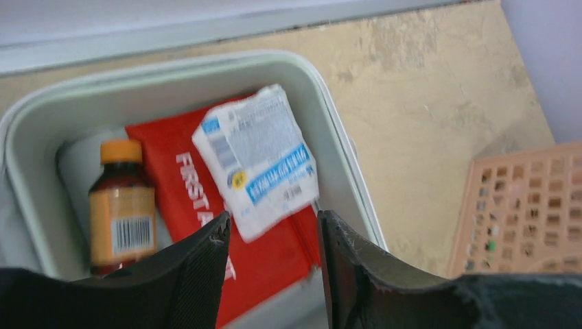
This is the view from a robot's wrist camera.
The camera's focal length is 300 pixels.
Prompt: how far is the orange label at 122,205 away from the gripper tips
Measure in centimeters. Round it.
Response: 13

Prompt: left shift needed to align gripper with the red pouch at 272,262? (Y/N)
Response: Y

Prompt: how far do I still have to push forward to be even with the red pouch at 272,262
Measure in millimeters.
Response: 35

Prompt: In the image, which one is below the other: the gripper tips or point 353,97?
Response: the gripper tips

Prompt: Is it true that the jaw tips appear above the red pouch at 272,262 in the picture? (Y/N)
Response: Y

